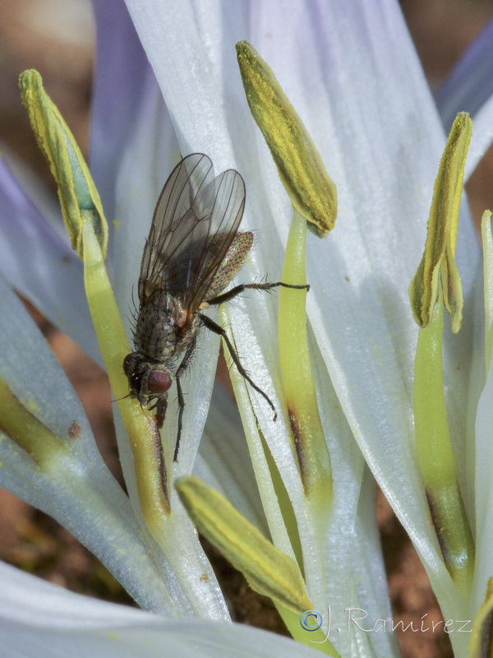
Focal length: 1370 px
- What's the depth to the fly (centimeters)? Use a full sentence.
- Along the camera's viewing axis, the fly is 5 centimeters out.
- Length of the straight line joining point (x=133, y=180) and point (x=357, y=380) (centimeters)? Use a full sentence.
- The actual distance between point (x=133, y=180) and point (x=357, y=380) is close to 1 centimeter.
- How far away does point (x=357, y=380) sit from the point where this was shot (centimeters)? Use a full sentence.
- The camera sees point (x=357, y=380) at a depth of 4 centimeters.
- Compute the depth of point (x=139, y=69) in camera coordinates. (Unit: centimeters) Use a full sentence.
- From the viewpoint of this photo, point (x=139, y=69) is 5 centimeters away.
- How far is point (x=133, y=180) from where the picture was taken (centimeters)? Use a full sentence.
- The camera's distance to point (x=133, y=180) comes out to 5 centimeters.
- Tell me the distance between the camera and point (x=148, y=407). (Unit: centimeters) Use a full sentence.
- The camera is separated from point (x=148, y=407) by 4 centimeters.
